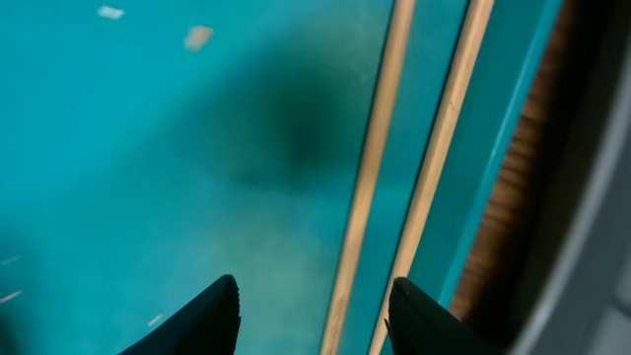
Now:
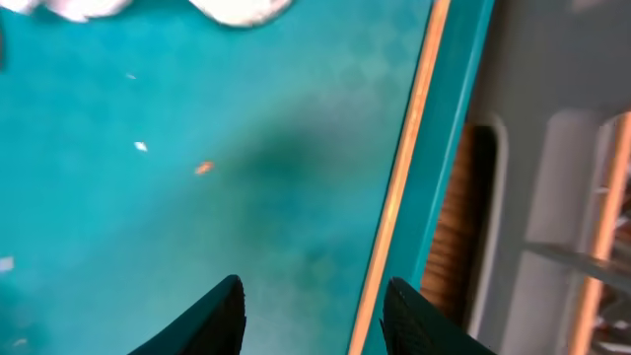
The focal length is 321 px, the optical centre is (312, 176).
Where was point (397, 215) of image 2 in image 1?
[461, 103]
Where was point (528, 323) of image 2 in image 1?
out of view
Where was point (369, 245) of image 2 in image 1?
[421, 143]
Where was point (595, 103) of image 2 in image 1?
out of view
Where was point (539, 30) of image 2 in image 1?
out of view
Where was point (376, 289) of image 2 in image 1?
[428, 198]
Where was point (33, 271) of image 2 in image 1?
[18, 177]
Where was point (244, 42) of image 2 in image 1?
out of view
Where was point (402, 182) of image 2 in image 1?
[471, 58]
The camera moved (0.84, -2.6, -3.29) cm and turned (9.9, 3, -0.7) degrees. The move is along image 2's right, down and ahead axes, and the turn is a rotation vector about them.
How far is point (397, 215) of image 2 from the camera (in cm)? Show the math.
Same point in image 1: (461, 103)
Lens distortion: small
Corrected for the turn = (461, 103) rotated by (-9.9, -3, 0.7) degrees = (438, 162)
Parallax in y = 162 - 215 = -53 px
Pixels from centre = 162 - 176 = -14 px
Depth = (focal length * move down - pixels from centre * move ahead) / parallax = (321 * (-2.6) - (-14) * (-3.29)) / (-53) = (-834.6 - 46.06) / (-53) = -880.66 / (-53) = 16.6 cm
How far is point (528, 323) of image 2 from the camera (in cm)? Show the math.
Same point in image 1: out of view, so can't triangulate
Depth ≈ 12.0 cm
